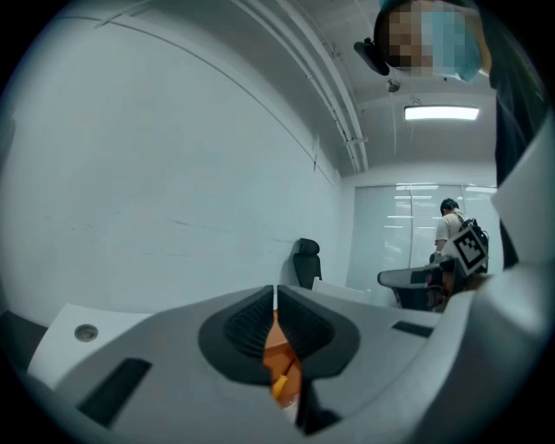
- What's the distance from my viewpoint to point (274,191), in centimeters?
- Around 102.7 centimeters
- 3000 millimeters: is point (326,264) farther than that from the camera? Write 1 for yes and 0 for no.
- 0
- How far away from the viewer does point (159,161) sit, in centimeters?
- Around 45.2 centimeters
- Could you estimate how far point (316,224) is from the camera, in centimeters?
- Around 161.9 centimeters
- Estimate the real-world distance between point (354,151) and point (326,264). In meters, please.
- Around 1.918 meters
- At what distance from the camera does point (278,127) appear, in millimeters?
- Around 1044 millimeters
